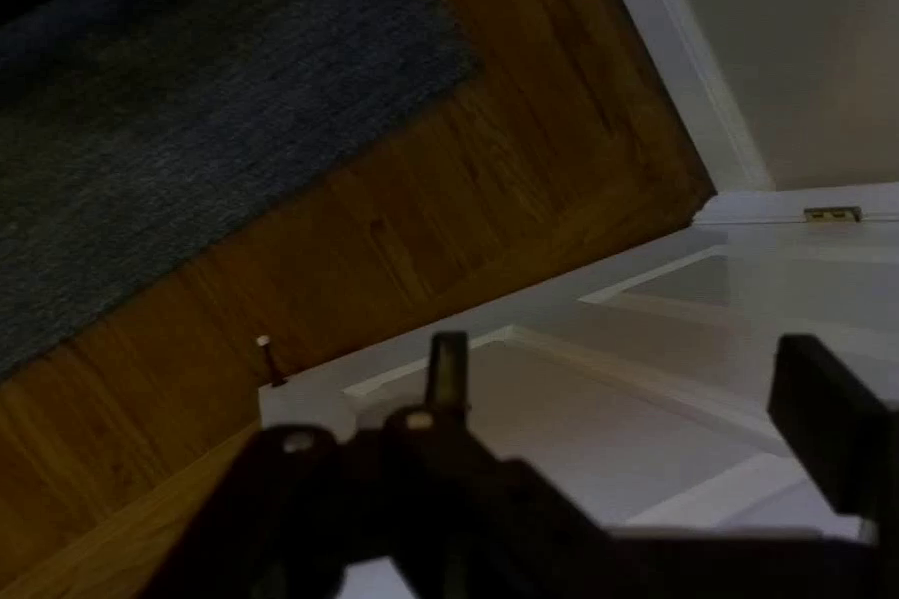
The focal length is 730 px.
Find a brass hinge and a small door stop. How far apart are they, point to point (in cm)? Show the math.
Brass hinge: at (833, 213), depth: about 106.5 cm
Small door stop: at (268, 360), depth: about 114.6 cm
Offset in the image plane: about 87.2 cm
Depth offset = 114.6 - 106.5 = 8.1 cm
Total distance = sqrt(offset in the image plane^2 + depth offset^2) = sqrt(87.2^2 + 8.1^2) = 87.6 cm
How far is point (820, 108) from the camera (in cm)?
108.0
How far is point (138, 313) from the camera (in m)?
1.08
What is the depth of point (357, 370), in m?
1.10
